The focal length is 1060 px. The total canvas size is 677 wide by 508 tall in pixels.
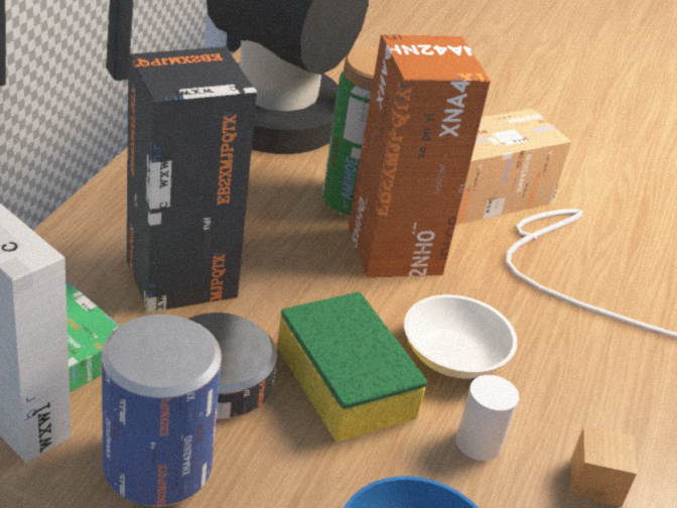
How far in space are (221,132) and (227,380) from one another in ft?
0.58

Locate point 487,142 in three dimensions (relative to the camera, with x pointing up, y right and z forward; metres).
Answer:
(0.103, 0.137, 0.979)

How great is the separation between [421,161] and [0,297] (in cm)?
36.1

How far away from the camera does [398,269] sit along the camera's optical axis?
3.005 ft

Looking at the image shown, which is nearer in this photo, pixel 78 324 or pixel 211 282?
pixel 78 324

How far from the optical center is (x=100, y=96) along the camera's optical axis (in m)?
1.56

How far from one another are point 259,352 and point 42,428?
0.535ft

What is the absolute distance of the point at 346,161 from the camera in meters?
0.94

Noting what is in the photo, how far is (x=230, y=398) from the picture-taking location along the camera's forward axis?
0.75 m

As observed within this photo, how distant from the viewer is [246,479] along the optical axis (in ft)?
2.37

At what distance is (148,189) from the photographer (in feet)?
2.55

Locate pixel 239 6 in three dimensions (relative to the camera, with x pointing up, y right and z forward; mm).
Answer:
(233, -93, 993)

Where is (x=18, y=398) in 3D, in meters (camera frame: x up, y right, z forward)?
(-0.093, -0.205, 0.673)

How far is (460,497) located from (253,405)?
0.17 meters

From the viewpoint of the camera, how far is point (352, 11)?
101.7 cm

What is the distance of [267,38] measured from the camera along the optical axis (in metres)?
0.99

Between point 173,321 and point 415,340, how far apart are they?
0.24m

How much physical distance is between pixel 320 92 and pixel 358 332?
37.4 cm

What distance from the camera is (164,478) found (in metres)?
0.67
